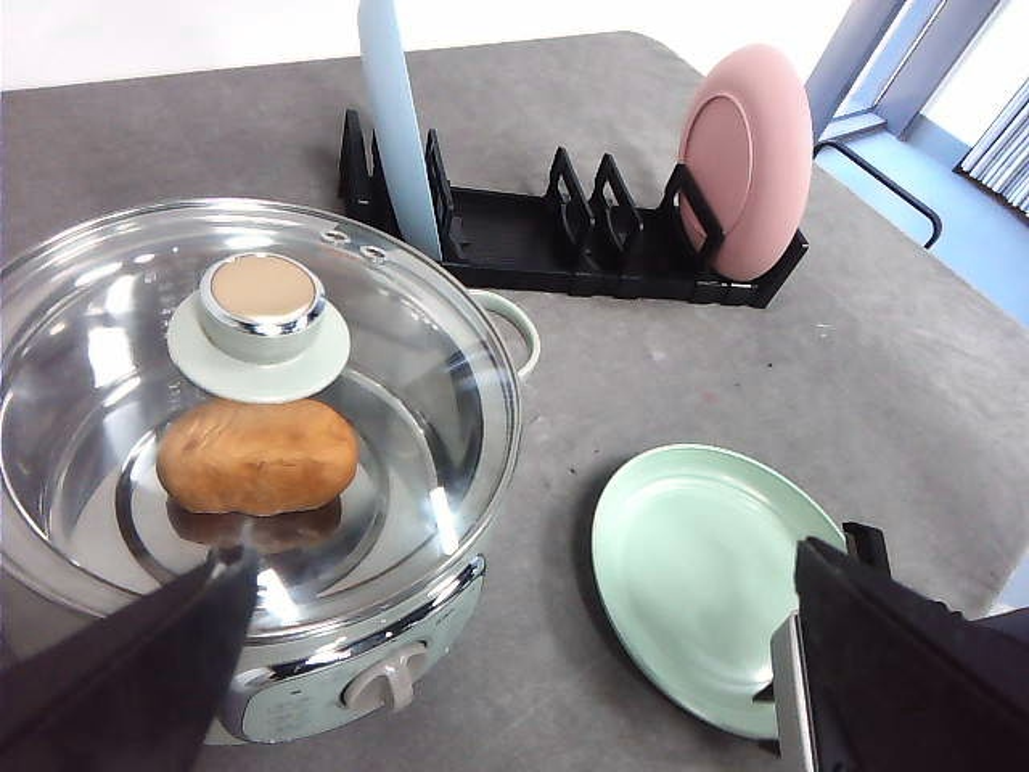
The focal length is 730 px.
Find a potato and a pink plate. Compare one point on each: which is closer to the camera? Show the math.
Potato: pixel (230, 457), depth ≈ 35.0 cm
Pink plate: pixel (745, 148), depth ≈ 58.9 cm
Comparison: 35.0 < 58.9
Closer: potato
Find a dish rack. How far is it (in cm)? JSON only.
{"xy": [558, 240], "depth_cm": 67.6}
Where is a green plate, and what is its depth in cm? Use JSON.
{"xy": [698, 526], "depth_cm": 51.9}
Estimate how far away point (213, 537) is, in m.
0.39
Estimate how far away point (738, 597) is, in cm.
49.0
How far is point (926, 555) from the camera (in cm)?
56.6
